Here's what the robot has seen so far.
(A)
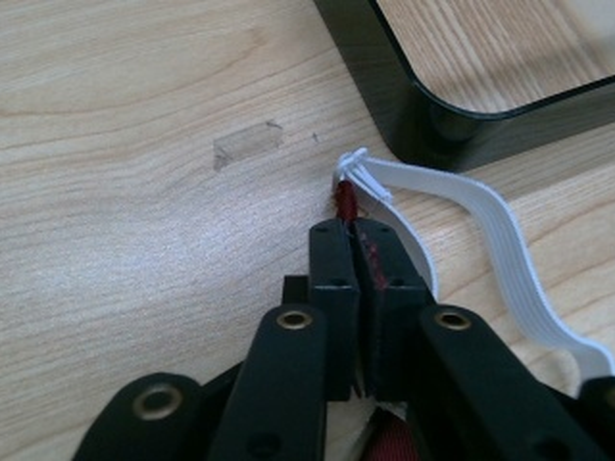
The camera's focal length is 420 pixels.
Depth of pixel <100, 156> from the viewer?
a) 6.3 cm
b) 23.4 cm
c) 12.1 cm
c

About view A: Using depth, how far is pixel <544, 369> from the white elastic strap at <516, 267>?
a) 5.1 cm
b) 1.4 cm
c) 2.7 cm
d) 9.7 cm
c

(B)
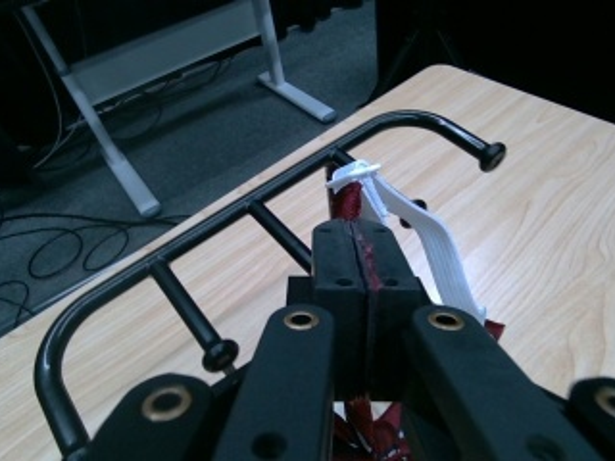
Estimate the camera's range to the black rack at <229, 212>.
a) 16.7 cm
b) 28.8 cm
a

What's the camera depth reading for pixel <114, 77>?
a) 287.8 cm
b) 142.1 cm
b

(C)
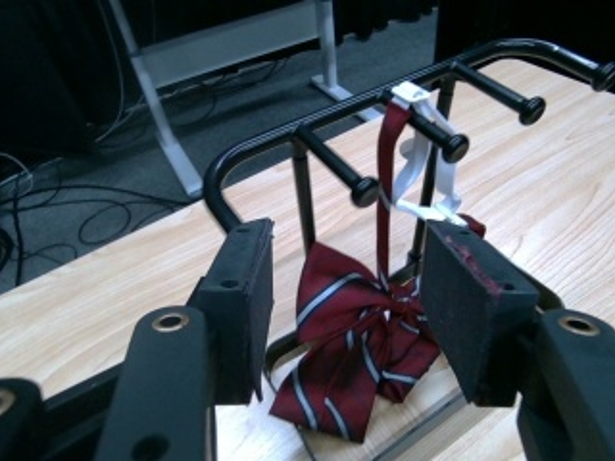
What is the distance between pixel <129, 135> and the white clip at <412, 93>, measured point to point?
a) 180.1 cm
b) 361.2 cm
a

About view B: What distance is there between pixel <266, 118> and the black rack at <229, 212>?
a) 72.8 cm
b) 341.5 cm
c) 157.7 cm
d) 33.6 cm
c

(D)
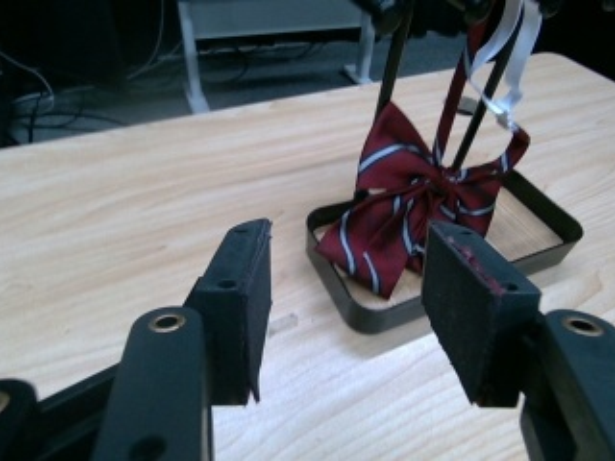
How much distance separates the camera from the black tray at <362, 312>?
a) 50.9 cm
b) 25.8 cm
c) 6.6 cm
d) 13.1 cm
b

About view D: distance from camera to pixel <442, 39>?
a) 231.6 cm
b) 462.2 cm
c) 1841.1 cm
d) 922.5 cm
a

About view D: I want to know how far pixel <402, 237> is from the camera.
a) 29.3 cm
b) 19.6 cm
a

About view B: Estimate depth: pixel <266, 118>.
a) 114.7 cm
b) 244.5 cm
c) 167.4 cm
c

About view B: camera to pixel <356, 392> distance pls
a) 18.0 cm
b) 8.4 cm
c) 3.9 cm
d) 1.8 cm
b

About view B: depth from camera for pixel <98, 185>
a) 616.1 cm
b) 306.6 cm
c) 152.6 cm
c

